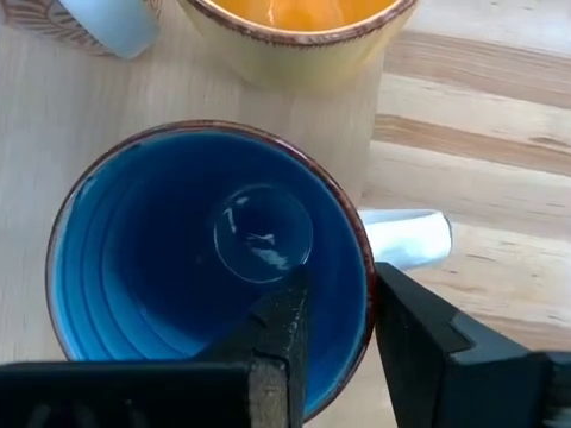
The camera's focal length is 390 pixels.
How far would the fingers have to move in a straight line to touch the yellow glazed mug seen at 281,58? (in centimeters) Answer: 6.6
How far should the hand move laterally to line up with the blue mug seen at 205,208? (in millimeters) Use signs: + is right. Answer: -49
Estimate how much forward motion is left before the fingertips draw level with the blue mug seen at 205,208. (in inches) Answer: 1.7
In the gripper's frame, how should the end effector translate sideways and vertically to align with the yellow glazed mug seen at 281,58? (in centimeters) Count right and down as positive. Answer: -1.8, -5.9
